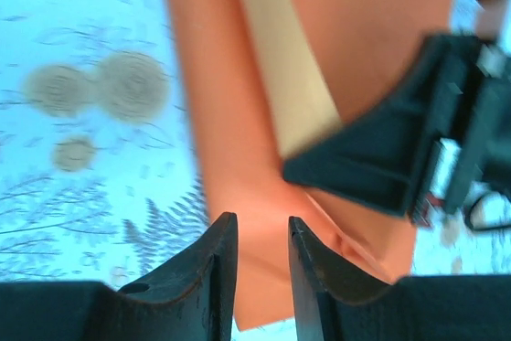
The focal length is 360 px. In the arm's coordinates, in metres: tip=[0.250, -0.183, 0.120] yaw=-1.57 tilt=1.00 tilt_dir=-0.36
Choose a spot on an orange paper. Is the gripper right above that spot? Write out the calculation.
Orange paper: at (367, 8)
Where the gripper would land: (188, 208)
Error right in the image ≈ 0.136 m
Error up in the image ≈ 0.158 m
Image right, in the arm's axes = (cos(yaw), sin(yaw)) = (cos(-1.57), sin(-1.57)) = (0.001, -1.000)
Image up, in the arm's axes = (-sin(yaw), cos(yaw)) = (1.000, 0.001)
Move = error right × image right + error up × image up = 0.136 × (0.001, -1.000) + 0.158 × (1.000, 0.001) = (0.158, -0.136) m
Target = tip + move = (0.250, -0.183) + (0.158, -0.136) = (0.408, -0.319) m
Length of the move = √(0.158² + (-0.136)²) = 0.208 m
Lined up (within 0.02 m)? 0.208 ≥ 0.02, so no
